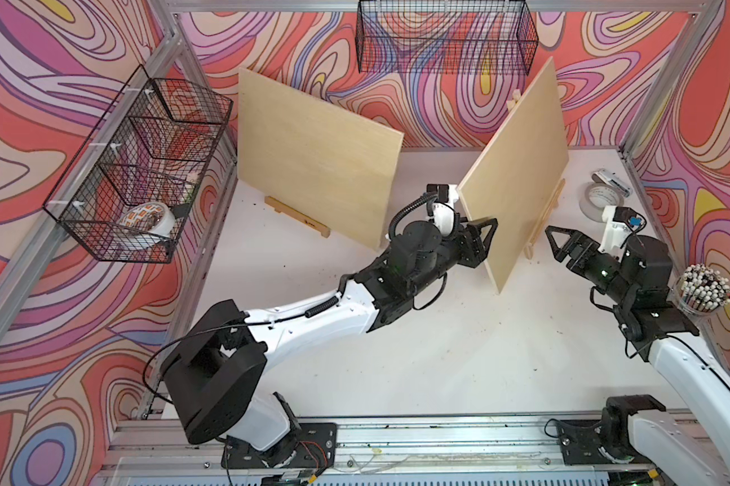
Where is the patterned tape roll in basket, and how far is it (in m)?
(159, 219), 0.727 m
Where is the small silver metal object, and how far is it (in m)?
(610, 178), 1.122 m
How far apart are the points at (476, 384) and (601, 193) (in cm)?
60.2
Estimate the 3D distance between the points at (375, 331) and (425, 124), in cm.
72.0
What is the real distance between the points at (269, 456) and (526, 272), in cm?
64.0
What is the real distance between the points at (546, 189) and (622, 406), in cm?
47.8
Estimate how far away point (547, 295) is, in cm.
94.2
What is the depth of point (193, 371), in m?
0.451
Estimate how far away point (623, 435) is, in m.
0.655
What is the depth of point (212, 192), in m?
1.148
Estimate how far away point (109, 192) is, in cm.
71.8
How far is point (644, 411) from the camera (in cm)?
64.7
